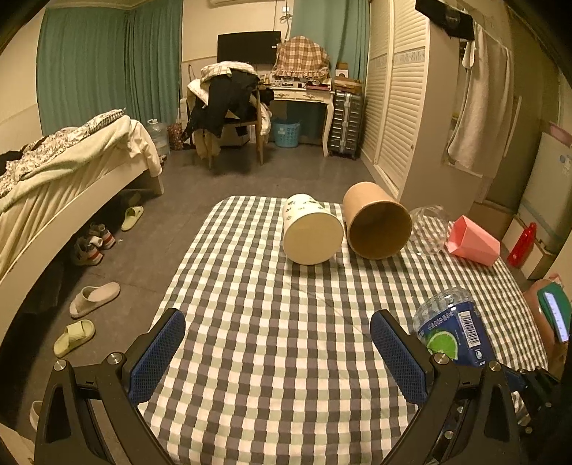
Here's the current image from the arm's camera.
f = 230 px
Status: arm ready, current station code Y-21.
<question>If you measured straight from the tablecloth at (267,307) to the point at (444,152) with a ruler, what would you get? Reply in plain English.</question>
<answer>As the crow flies, the tablecloth at (267,307) to the point at (444,152) is 1.376 metres.</answer>
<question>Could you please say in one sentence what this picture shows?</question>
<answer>It shows a gripper's view of a checkered table with cups lying on it, in a bedroom with a bed, a desk and green curtains.</answer>
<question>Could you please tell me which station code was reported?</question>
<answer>Station code Y-21.</answer>
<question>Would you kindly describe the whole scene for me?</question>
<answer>A table with a checkered cloth stands in a lived-in room, with several cups and a blue-labelled container lying on it. Behind it are a bed with shoes underneath, a chair piled with clothes, and a desk with a monitor. Green curtains hang at the back, and dark gripper fingers reach in from the bottom of the view.</answer>
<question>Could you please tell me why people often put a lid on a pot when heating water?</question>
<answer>A lid keeps heat and steam in, so the water boils sooner.</answer>
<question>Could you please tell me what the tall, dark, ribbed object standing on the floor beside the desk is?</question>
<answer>It looks like a suitcase.</answer>
